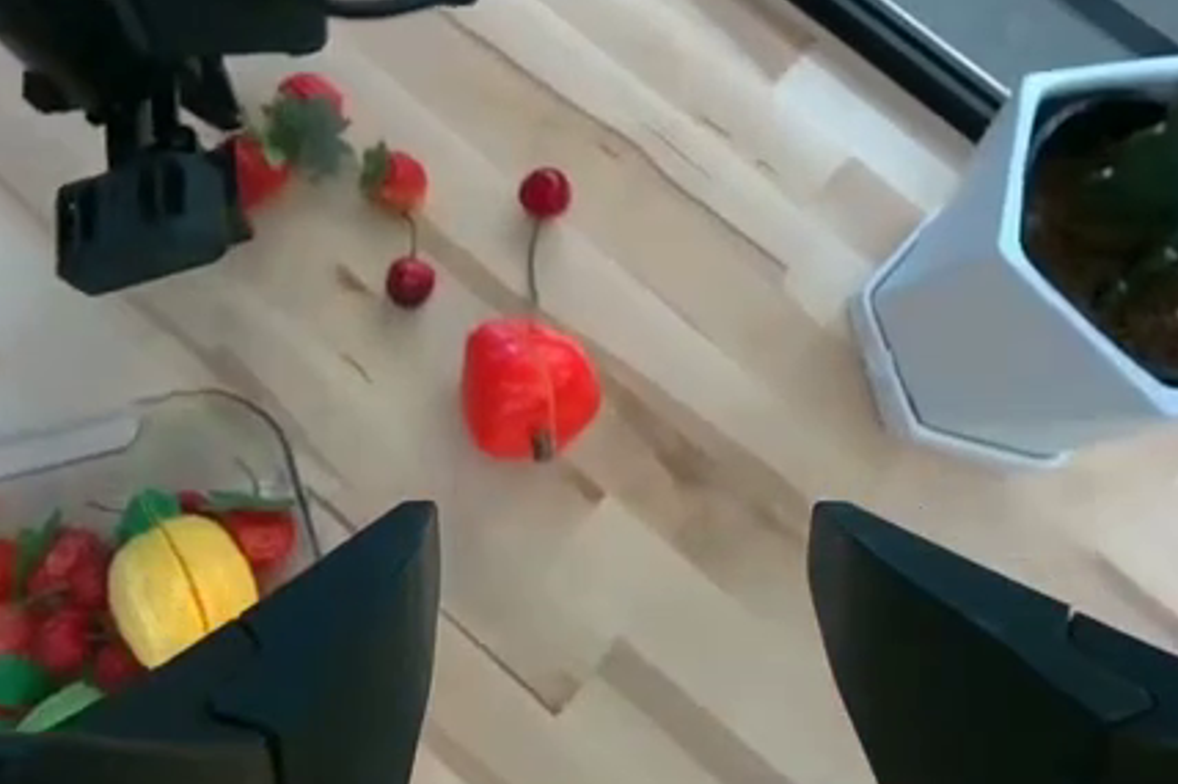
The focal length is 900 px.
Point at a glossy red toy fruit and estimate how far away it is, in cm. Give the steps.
Location: (532, 394)
Edges: (529, 320), (529, 458)
Size in pixels = 458 - 320 = 138 px
Actual size ~ 5.8 cm
Depth = focal length * actual size / size in pixels = 900 * 5.8 / 138 = 37.8 cm
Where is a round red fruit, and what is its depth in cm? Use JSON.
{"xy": [411, 279], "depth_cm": 40.4}
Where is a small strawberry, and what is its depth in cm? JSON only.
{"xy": [392, 180], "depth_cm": 41.8}
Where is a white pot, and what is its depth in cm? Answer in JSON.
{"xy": [1011, 386], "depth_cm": 33.8}
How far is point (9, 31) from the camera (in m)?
0.277
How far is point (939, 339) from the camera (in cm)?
36.5
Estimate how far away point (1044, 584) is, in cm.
41.4
